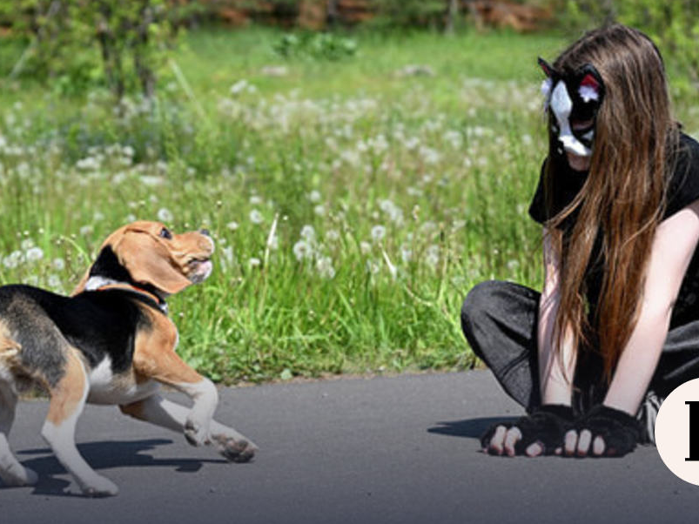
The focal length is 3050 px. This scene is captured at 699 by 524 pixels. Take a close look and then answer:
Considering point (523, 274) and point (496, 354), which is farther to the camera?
point (523, 274)

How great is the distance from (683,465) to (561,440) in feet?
1.29

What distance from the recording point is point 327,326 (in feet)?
40.9

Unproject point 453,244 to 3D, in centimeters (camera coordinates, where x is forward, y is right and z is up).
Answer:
(1387, 47, 8)

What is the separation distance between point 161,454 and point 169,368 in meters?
1.46

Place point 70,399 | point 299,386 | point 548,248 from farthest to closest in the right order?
point 299,386 → point 548,248 → point 70,399

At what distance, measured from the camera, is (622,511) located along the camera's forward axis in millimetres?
7751

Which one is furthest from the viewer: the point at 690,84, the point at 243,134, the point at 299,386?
the point at 690,84

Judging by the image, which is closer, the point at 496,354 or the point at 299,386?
the point at 496,354

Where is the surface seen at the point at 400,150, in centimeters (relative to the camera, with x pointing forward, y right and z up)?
(1977, 33, 72)

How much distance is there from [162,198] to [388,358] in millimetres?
3931

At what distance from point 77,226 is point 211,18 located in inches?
1281

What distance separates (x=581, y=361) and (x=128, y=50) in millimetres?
13788

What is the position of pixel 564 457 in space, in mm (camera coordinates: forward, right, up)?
(8804, 620, -563)

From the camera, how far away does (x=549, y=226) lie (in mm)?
9098

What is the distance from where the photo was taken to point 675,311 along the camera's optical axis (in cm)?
915

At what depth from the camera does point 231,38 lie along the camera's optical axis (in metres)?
44.7

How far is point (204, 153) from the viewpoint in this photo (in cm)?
1828

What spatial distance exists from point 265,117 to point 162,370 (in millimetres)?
14619

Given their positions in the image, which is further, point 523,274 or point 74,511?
point 523,274

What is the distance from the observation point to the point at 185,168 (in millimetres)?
16675

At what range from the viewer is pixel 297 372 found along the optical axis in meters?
11.9

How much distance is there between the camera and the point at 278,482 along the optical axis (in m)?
8.50
